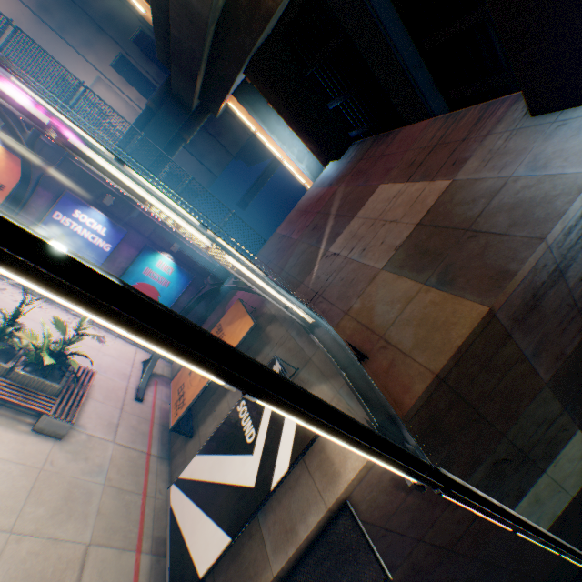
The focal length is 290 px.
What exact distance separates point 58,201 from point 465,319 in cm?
1489

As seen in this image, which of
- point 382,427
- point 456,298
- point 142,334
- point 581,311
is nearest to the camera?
point 142,334

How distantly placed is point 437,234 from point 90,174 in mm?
12468

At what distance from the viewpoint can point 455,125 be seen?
9.06 meters

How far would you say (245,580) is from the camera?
542cm

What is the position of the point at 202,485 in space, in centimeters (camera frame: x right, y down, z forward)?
(-199, 436, 654)

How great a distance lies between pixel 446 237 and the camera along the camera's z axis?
263 inches

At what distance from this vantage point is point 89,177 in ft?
39.8

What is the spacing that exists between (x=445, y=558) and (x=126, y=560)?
25.0 ft

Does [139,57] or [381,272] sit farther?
[139,57]

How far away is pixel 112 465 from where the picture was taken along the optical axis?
8.31 meters

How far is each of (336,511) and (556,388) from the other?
588 centimetres

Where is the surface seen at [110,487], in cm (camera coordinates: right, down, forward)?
(-480, 523, 773)

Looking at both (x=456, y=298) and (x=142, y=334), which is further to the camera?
(x=456, y=298)

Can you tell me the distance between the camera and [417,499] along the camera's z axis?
237 inches

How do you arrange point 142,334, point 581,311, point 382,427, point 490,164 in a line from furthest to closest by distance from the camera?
point 490,164
point 581,311
point 382,427
point 142,334

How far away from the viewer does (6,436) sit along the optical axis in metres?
7.08

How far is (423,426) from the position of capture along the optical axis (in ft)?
17.6

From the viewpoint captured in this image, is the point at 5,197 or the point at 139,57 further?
the point at 139,57

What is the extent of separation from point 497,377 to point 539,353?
3.92 ft

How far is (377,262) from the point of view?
7973mm

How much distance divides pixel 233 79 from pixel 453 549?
1865 centimetres

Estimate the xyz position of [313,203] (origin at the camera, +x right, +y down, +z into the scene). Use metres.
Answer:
(1.09, -4.27, 14.17)
